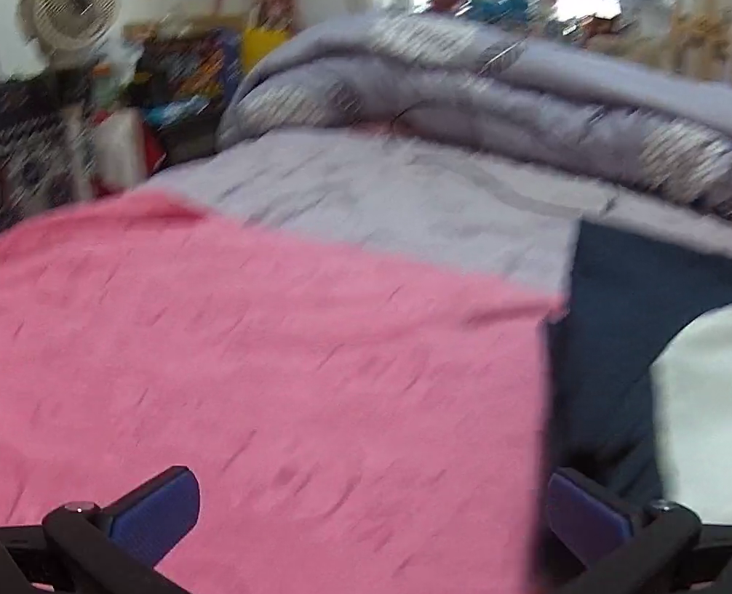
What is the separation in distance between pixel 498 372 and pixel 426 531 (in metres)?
0.134

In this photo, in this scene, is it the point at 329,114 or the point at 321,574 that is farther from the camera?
the point at 329,114

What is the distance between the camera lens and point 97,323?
34.3 centimetres

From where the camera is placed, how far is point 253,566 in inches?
7.44

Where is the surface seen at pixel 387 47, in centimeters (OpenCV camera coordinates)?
(3.6, -44.7, 90.0)

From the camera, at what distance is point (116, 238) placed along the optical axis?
0.456 m

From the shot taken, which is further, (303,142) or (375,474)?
(303,142)

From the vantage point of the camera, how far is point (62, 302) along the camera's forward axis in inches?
14.30

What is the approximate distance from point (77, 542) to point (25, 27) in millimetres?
1437

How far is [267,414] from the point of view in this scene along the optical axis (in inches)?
10.82

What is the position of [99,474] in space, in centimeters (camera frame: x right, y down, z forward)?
(-12.5, 8.0, 22.2)

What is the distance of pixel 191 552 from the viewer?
0.191 metres

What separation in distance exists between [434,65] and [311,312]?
0.678 metres

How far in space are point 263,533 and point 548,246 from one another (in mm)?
432

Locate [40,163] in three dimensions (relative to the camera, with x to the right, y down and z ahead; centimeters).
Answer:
(-87.2, -37.8, 124.7)

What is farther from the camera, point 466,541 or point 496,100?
point 496,100

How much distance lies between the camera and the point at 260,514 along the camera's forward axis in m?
0.213

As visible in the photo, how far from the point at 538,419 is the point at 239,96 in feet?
3.045

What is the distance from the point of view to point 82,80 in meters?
1.275

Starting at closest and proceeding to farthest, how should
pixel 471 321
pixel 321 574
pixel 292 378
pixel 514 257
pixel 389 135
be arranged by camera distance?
pixel 321 574 → pixel 292 378 → pixel 471 321 → pixel 514 257 → pixel 389 135

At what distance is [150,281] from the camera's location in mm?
404

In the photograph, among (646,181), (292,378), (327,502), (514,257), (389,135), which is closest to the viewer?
(327,502)

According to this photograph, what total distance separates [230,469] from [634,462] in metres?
0.181
